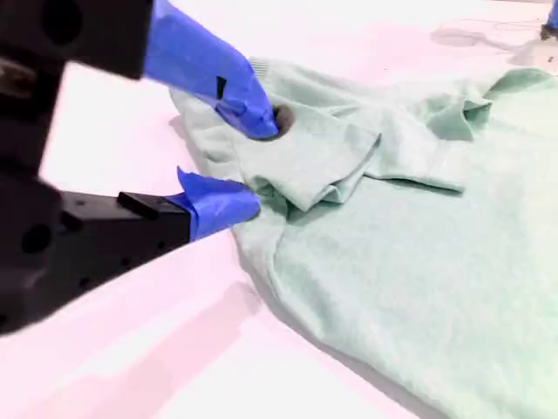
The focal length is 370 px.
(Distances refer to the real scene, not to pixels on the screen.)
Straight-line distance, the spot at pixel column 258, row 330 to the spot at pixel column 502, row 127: 165 mm.
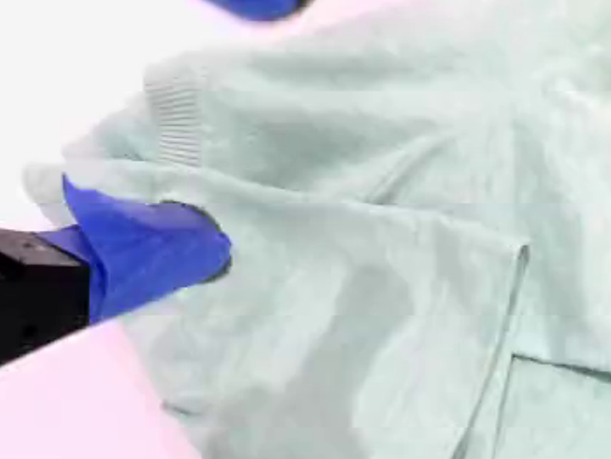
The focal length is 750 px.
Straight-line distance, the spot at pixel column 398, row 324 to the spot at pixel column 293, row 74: 64 mm.
